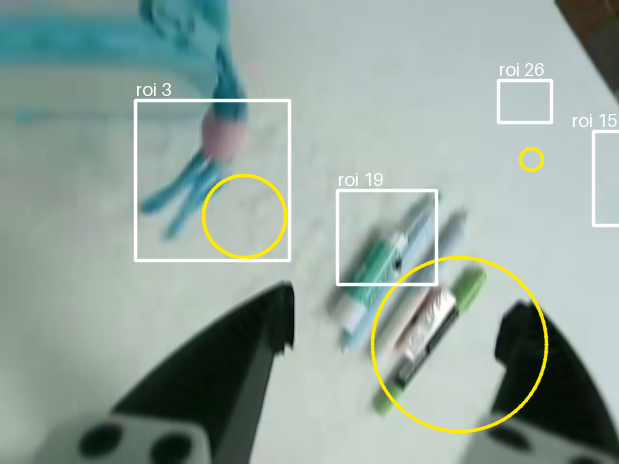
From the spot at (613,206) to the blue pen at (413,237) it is 22 cm.
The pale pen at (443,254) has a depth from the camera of 35 cm.
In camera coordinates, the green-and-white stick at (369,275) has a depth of 33 cm.
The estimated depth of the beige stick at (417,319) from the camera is 35 cm.
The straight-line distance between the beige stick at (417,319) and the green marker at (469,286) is 5 cm.
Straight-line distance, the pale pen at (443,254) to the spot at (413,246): 3 cm.
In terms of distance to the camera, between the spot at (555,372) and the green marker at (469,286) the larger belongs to the green marker at (469,286).
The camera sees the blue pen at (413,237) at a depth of 35 cm.
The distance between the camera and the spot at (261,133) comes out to 32 cm.
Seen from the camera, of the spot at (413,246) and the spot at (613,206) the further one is the spot at (613,206).
